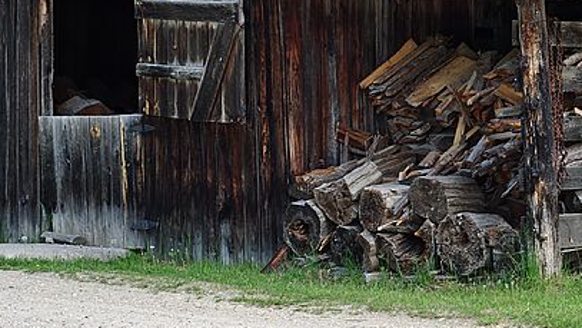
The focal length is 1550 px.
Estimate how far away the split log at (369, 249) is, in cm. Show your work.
Opposite edges: (364, 230), (371, 272)
Physical size ≈ 36.7 cm
Apparent size = √((371 - 364)² + (272 - 230)²) = 43 px
Depth = focal length · physical size / apparent size = 1550 · 36.7 / 43 = 1322.9 cm
